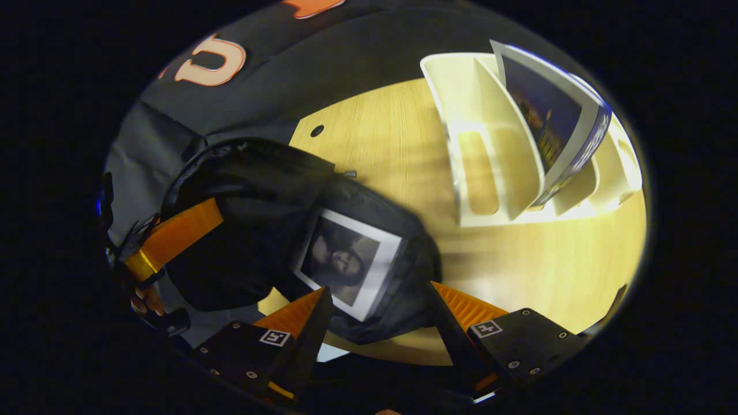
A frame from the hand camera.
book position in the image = (347, 263)
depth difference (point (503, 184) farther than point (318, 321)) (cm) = 14.3
